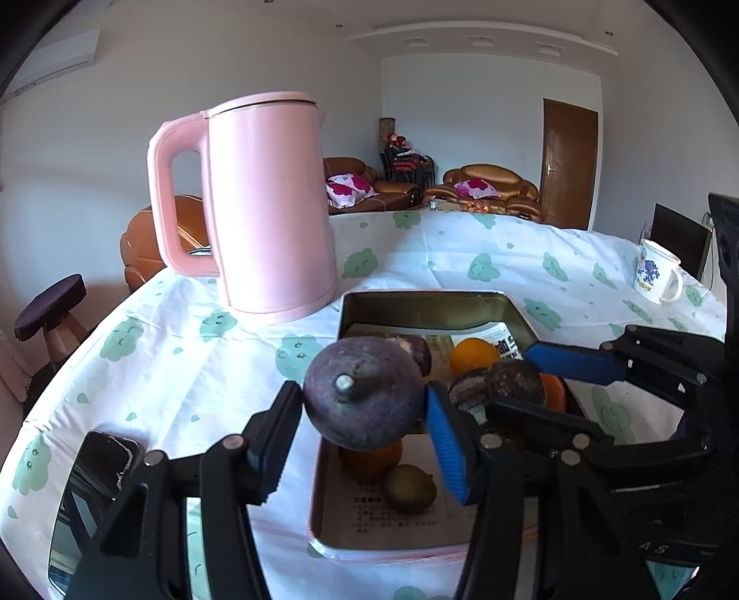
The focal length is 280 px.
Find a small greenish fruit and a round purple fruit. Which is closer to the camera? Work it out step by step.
Small greenish fruit: at (408, 489), depth ≈ 11.7 cm
Round purple fruit: at (365, 392), depth ≈ 9.7 cm
Compare the depths: 9.7 < 11.7
Answer: round purple fruit
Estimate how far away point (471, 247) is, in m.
0.40
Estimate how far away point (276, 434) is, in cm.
8.4
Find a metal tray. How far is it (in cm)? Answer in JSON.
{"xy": [425, 295], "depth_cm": 24.4}
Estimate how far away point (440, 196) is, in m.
3.20
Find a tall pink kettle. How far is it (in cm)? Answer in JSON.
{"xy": [268, 203], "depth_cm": 23.1}
